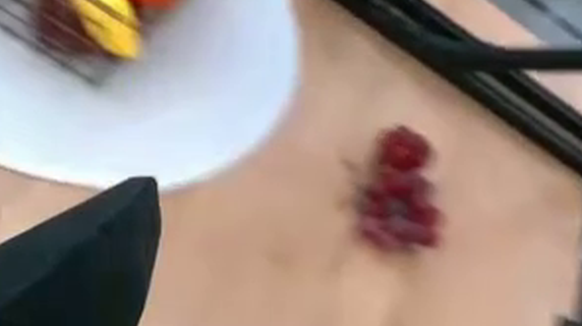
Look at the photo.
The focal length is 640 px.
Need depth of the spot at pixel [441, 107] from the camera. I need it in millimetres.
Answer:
Looks like 678 mm.
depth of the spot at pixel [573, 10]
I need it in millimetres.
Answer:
About 2572 mm.
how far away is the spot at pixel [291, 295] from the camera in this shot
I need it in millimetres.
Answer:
Around 507 mm.
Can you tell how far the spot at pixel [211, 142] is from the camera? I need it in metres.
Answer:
Maybe 0.536 m.
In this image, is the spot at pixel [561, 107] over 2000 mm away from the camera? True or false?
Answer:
False.
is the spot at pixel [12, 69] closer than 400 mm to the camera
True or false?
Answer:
False.
